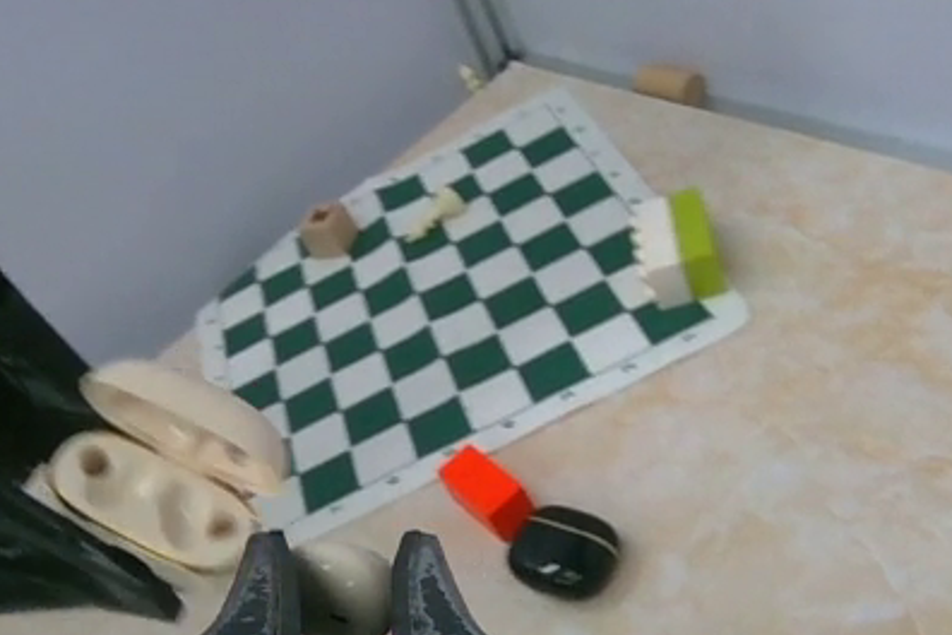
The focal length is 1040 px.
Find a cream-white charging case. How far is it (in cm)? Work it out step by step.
Position in the image: (164, 479)
Opposite edges: (128, 539), (205, 384)
Apparent span = sqrt((205 - 128)**2 + (539 - 384)**2) = 173 px
Real span ~ 4.0 cm
Depth = focal length * real span / apparent span = 1040 * 4.0 / 173 = 24.0 cm
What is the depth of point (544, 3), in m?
0.839
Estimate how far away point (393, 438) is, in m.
0.632
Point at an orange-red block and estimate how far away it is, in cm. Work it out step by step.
Position in the image: (474, 477)
Opposite edges: (450, 460), (523, 522)
Apparent span = sqrt((523 - 450)**2 + (522 - 460)**2) = 96 px
Real span ~ 5.2 cm
Depth = focal length * real span / apparent span = 1040 * 5.2 / 96 = 56.3 cm
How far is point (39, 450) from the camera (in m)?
0.291
